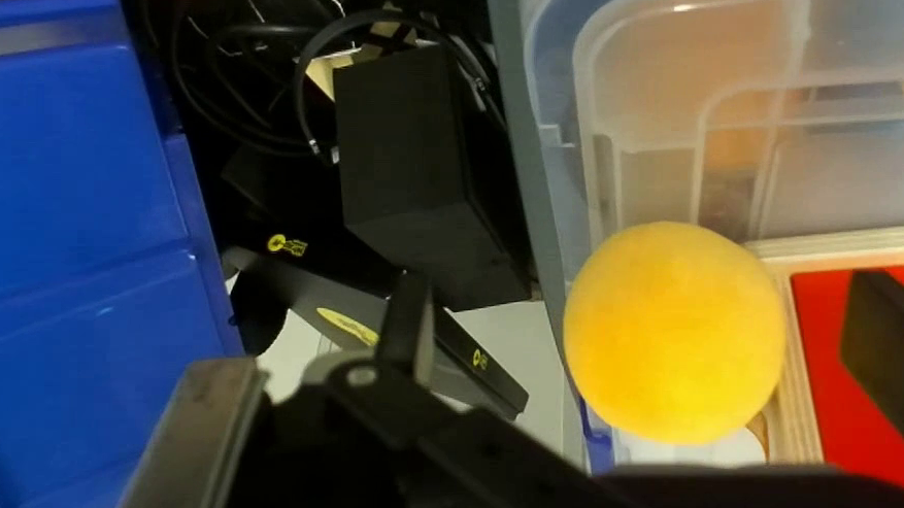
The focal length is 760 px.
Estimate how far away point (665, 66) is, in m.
0.192
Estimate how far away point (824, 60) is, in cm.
18.7
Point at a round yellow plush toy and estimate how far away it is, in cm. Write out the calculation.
Position in the image: (674, 332)
Edges: (562, 340), (786, 344)
Apparent size = sqrt((786 - 562)^2 + (344 - 340)^2) = 224 px
Physical size ≈ 6.3 cm
Depth = focal length * physical size / apparent size = 760 * 6.3 / 224 = 21.4 cm
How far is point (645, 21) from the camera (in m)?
0.183
